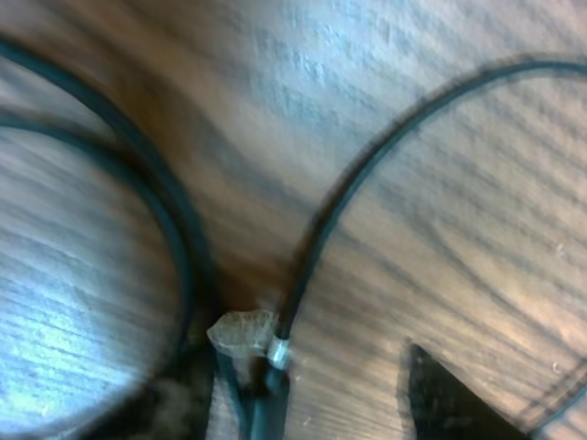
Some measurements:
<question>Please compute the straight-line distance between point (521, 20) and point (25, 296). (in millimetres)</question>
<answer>It's about 121 millimetres.</answer>
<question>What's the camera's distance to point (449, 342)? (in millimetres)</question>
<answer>114 millimetres or so.</answer>
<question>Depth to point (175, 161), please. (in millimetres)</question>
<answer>Close to 80 millimetres.</answer>
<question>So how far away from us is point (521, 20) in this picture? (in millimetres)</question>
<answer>The camera is 85 millimetres from point (521, 20).</answer>
